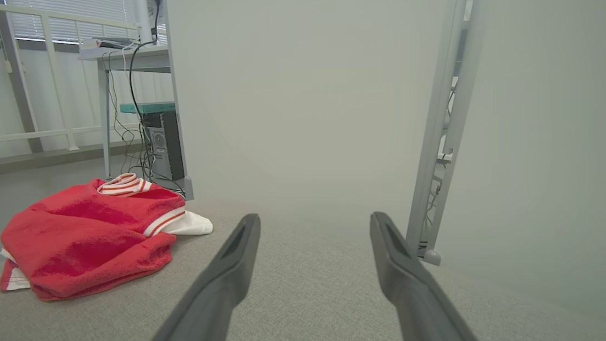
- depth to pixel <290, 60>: 74.7 cm
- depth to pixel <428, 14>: 53.9 cm
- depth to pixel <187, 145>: 111.0 cm
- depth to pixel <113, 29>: 206.3 cm
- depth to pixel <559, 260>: 49.7 cm
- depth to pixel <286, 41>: 73.8 cm
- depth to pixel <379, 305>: 30.1 cm
